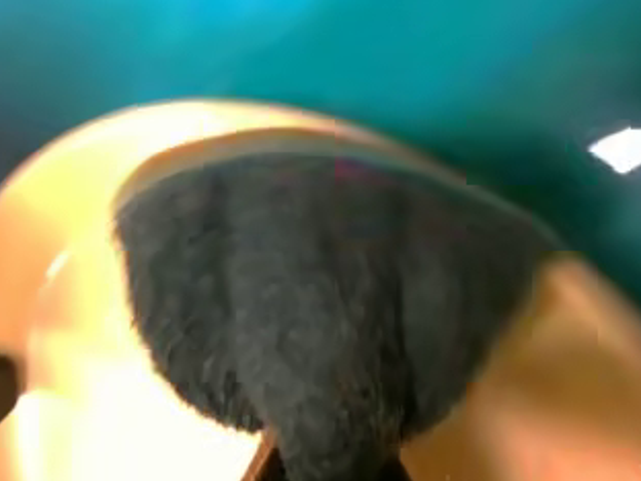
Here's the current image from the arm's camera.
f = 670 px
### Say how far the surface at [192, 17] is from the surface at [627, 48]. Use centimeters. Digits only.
8.2

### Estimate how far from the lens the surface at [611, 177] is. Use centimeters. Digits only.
9.9

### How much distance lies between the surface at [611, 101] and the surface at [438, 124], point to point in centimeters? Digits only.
2.7

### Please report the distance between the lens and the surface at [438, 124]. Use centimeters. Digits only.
11.1

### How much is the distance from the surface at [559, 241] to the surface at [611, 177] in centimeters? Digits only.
1.2

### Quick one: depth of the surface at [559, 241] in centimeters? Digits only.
10.3

